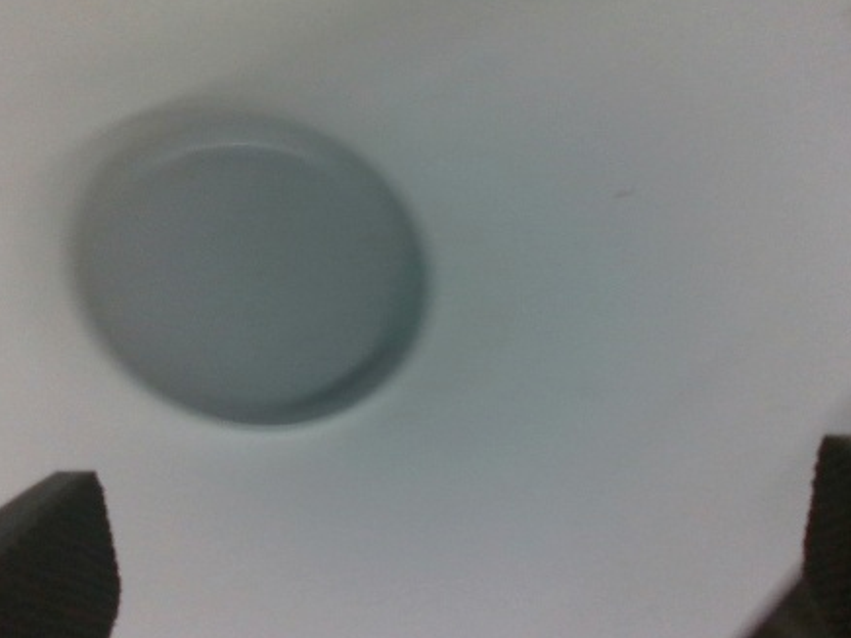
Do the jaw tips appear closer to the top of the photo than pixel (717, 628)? yes
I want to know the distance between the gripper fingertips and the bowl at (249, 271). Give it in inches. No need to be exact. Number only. 15
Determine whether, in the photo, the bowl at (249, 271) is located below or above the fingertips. above
